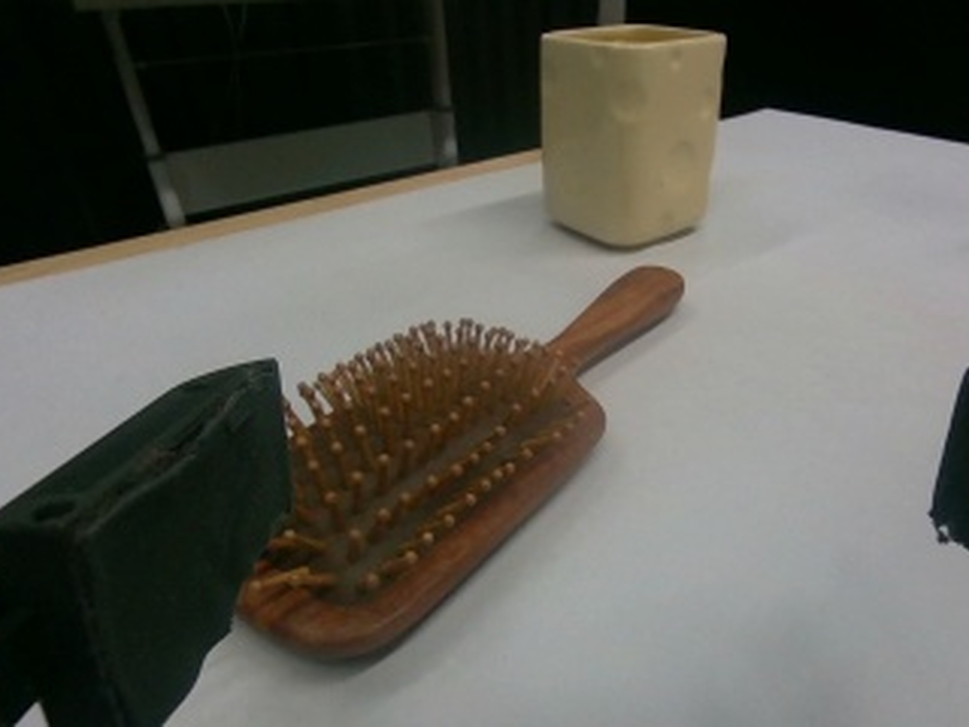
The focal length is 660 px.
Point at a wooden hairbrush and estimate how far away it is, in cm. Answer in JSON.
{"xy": [455, 428], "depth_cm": 19.4}
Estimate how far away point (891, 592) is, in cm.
18.3
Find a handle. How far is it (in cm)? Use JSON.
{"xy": [637, 301], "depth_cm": 29.6}
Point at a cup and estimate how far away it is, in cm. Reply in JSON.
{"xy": [628, 74], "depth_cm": 33.1}
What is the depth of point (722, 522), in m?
0.206
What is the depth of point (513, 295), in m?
0.343
